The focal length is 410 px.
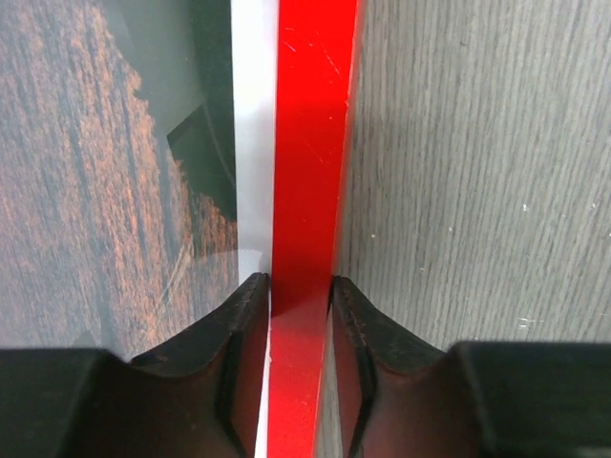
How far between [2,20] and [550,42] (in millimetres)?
174

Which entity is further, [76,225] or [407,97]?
[76,225]

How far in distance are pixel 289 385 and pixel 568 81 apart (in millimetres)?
135

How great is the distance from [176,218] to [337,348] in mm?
82

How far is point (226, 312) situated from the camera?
10.2cm

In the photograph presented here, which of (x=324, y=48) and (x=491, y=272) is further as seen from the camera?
(x=491, y=272)

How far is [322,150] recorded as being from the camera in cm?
11.7

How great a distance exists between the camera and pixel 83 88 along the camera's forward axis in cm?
14.5

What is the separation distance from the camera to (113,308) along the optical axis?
19.0 centimetres

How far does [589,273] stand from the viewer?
134 mm

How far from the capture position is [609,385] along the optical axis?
3.2 cm

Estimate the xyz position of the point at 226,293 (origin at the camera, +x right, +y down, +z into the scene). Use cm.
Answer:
(-3.3, 2.7, 17.1)

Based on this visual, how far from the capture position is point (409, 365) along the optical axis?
0.068 m

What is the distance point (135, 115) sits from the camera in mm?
146

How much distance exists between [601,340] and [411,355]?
0.109m

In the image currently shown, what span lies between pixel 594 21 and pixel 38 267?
22.7 centimetres

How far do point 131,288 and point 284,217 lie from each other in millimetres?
95

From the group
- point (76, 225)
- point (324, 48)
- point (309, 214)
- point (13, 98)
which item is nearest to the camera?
point (324, 48)

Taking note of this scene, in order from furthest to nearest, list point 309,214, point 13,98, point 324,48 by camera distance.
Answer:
point 13,98
point 309,214
point 324,48

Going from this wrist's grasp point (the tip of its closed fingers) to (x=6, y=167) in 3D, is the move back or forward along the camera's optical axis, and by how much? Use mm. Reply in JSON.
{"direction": "forward", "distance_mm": 19}

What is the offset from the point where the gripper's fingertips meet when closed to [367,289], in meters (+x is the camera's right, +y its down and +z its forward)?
(0.026, 0.004, 0.006)

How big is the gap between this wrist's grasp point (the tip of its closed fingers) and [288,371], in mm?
35

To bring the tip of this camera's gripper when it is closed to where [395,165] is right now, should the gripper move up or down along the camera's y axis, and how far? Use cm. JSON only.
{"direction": "up", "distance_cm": 3.9}

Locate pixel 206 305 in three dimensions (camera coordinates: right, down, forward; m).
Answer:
(-0.042, 0.033, 0.176)

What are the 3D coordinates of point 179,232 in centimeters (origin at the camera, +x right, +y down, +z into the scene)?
(-5.0, 0.1, 16.3)

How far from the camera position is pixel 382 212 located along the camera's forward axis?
0.141 metres

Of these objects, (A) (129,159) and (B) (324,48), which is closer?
(B) (324,48)
